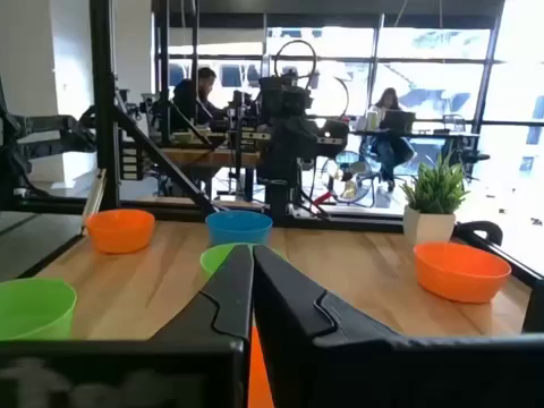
the green mini bowl seen at [20, 309] left-right relation to gripper:
left
forward gripper travel left to the green mini bowl seen at [20, 309]:
25.2 cm
